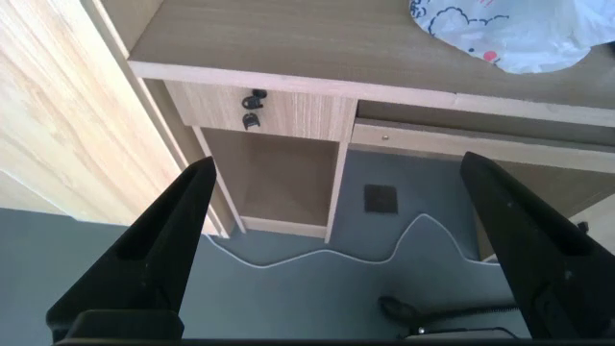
range to the surface at column 462, row 274 (centimeters) = 104
range to the surface at column 116, row 45 (centimeters) = 43
range to the surface at column 339, row 33 (centimeters) = 48
range to the surface at column 248, row 237 (centimeters) = 109
range to the surface at column 479, row 172 (centimeters) = 11
range to the surface at column 423, row 264 (centimeters) = 105
